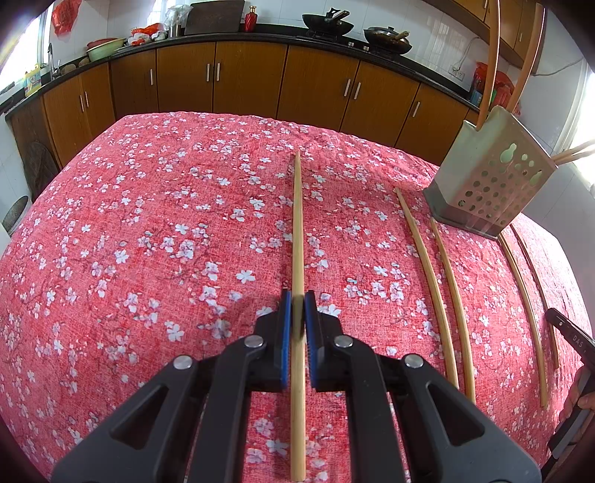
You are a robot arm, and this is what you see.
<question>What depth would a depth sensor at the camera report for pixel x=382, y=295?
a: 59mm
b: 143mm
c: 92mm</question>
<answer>b</answer>
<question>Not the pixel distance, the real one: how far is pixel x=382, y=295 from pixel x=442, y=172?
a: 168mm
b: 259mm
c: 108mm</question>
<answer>a</answer>
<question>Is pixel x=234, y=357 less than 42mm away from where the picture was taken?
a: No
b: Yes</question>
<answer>a</answer>
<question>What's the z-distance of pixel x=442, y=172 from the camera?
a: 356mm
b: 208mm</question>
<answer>b</answer>
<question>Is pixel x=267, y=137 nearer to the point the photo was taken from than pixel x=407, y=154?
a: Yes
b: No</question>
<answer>a</answer>
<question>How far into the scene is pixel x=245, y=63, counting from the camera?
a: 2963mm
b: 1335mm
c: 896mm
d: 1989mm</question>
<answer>c</answer>
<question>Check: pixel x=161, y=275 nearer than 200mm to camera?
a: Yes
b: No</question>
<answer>a</answer>
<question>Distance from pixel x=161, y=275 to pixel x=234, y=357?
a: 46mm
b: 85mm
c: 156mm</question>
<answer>b</answer>
